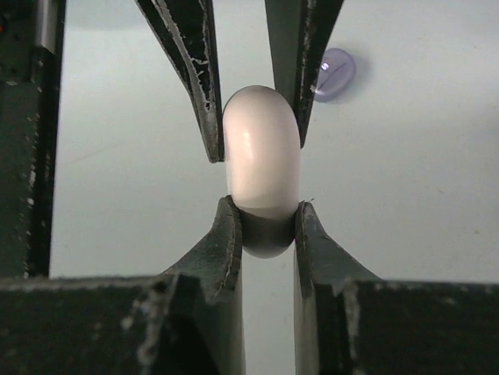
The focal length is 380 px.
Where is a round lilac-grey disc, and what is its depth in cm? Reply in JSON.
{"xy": [337, 75], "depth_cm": 40.6}
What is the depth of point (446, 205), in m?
0.411
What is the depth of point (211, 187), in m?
0.406
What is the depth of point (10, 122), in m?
0.408
